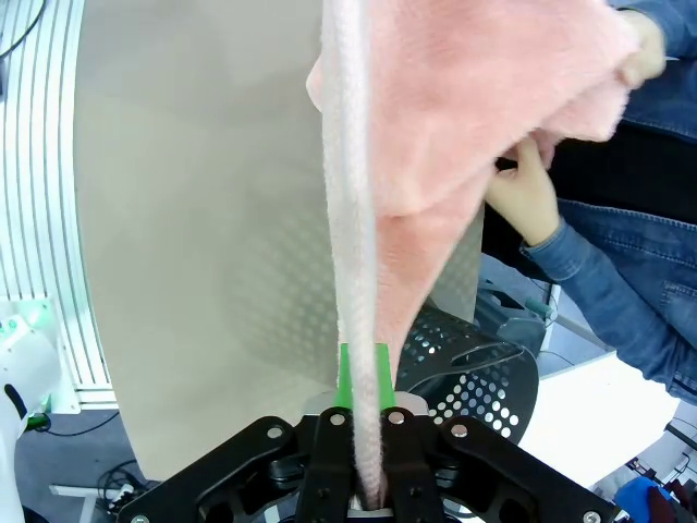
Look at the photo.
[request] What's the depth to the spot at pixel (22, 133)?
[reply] about 0.474 metres
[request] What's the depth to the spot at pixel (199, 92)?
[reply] about 0.439 metres
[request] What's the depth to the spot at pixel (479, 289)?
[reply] about 1.568 metres
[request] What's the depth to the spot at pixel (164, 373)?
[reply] about 0.523 metres
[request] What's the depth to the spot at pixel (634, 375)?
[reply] about 0.949 metres
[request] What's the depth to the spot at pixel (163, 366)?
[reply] about 0.521 metres
